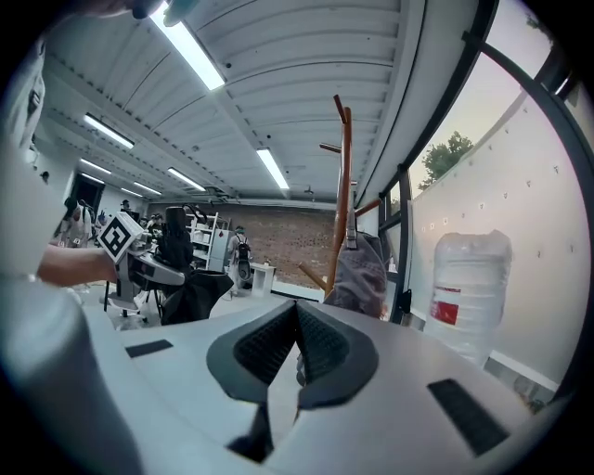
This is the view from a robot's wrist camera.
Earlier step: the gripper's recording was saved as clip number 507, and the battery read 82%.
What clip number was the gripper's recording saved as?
The recording was saved as clip number 507.
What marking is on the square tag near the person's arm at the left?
A black and white geometric pattern
Please give distance of pixel (302, 238) from the coat stand at (342, 186).
about 3.58m
How far is pixel (302, 238) from me, looking through this camera?
about 3.91m
Depth-wise, the grey garment at (361, 275) or the coat stand at (342, 186): which comes first?
the grey garment
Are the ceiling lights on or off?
They are on.
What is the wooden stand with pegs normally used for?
It is normally used for hanging coats and other clothes.
Estimate the distance between the camera and pixel (330, 224).
about 3.81m
